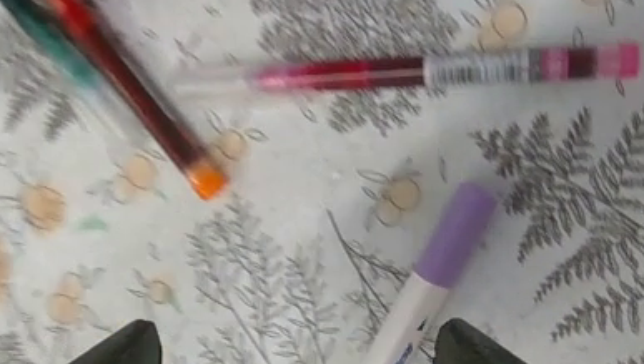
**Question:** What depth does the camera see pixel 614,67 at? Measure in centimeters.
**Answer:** 21

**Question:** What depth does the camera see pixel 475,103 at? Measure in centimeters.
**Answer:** 22

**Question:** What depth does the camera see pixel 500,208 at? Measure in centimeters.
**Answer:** 22

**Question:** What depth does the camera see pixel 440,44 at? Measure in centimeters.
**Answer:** 23

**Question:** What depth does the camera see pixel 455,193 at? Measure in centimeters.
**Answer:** 22

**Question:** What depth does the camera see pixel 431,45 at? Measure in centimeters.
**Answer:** 23

